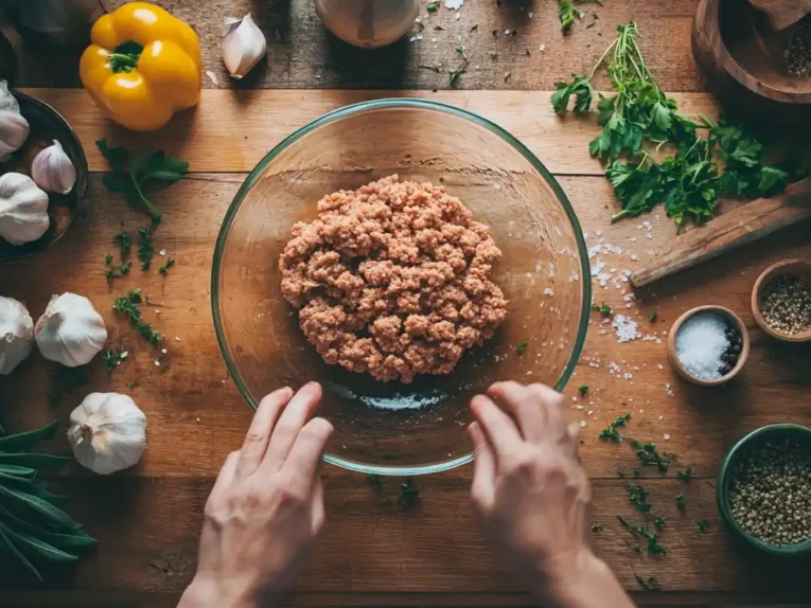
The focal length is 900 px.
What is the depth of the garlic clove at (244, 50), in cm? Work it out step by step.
Opposite edges: (243, 15), (243, 77)
Actual size ≈ 5.0 cm
Size in the image = 77 - 15 = 62 px
Depth = focal length * actual size / size in the image = 900 * 5.0 / 62 = 72.6 cm
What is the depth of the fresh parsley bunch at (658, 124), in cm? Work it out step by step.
Opposite edges: (618, 25), (778, 192)
Actual size ≈ 19.0 cm
Size in the image = sqrt((778 - 618)^2 + (192 - 25)^2) = 231 px
Depth = focal length * actual size / size in the image = 900 * 19.0 / 231 = 74.0 cm
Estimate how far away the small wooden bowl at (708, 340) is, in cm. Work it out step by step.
Opposite edges: (667, 345), (749, 345)
Actual size ≈ 6.6 cm
Size in the image = 749 - 667 = 82 px
Depth = focal length * actual size / size in the image = 900 * 6.6 / 82 = 72.4 cm
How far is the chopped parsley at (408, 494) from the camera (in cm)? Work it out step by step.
Opposite edges: (408, 477), (408, 508)
Actual size ≈ 2.5 cm
Size in the image = 508 - 477 = 31 px
Depth = focal length * actual size / size in the image = 900 * 2.5 / 31 = 72.6 cm
